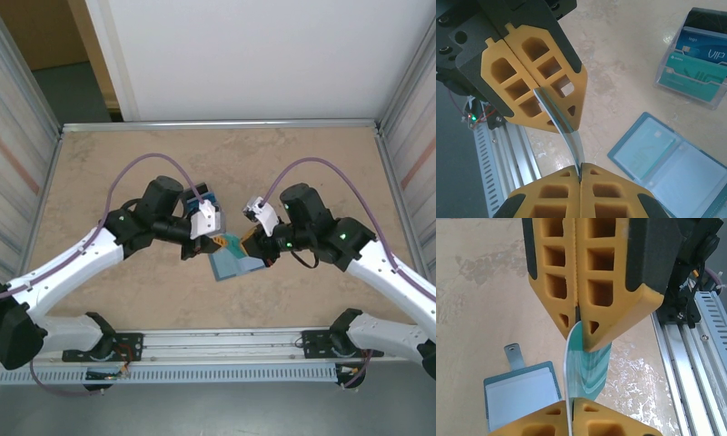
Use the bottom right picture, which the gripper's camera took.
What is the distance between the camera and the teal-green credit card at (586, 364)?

10.5 cm

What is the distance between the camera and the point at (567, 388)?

7.2 cm

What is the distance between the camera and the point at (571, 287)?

8.8 cm

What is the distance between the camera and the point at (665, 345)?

36.6 cm

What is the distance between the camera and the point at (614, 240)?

7.4 cm

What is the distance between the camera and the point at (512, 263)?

46.5 cm

